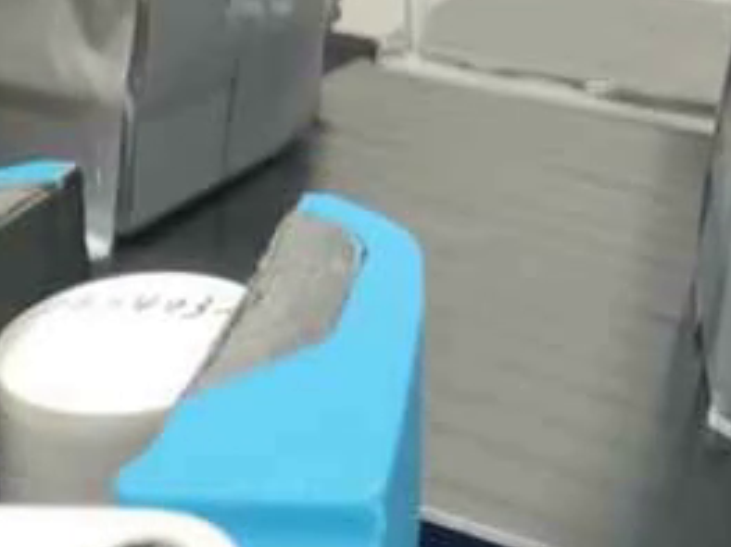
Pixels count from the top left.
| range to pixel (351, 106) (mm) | 429 |
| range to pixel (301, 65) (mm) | 364 |
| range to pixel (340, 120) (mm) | 415 |
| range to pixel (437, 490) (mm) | 227 |
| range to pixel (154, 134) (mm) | 305 |
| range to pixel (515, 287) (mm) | 307 |
